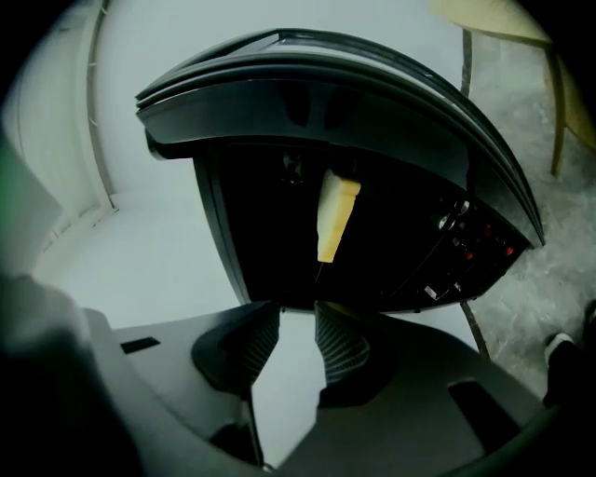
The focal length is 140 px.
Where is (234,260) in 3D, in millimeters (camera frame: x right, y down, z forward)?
(-99, 40, 209)

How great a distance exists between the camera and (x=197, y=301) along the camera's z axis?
1.320 feet

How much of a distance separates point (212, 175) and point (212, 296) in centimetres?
45.8

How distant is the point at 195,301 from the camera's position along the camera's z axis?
400 millimetres

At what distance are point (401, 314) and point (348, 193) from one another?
446mm

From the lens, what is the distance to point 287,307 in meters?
0.304

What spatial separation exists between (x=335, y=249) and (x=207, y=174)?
6.71 inches

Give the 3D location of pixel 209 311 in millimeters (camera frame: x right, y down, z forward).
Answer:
(-289, 251, 385)

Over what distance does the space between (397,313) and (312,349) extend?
264 mm

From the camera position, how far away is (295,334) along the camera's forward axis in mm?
368

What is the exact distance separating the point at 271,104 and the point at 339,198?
0.323ft

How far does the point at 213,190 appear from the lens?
0.138m

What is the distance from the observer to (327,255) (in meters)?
0.179

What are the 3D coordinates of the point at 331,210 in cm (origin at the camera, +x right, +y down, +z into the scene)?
(3.8, -2.8, 15.4)

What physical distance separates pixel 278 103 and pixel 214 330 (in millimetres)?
118

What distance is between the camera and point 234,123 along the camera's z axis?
0.067m

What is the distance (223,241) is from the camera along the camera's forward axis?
0.607ft

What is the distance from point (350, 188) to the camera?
0.124m
